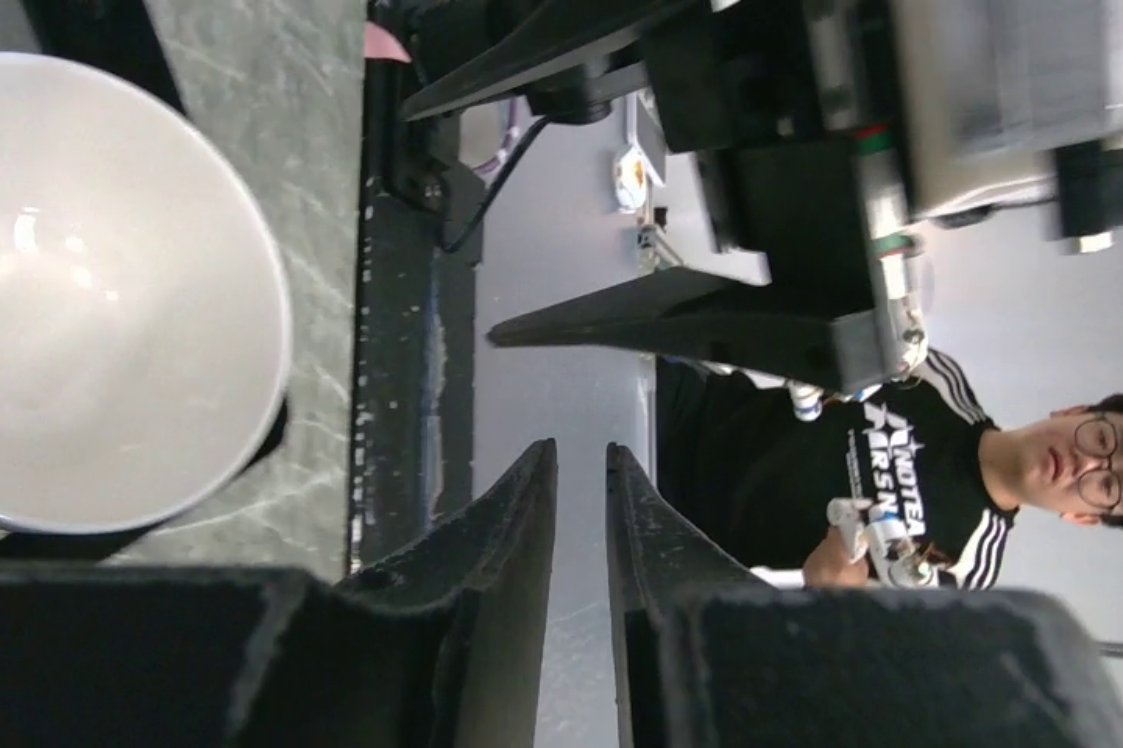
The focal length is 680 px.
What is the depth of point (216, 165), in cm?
20.4
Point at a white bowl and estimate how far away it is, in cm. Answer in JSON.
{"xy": [78, 390], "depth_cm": 21.6}
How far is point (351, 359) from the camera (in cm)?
37.9
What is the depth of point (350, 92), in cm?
38.6
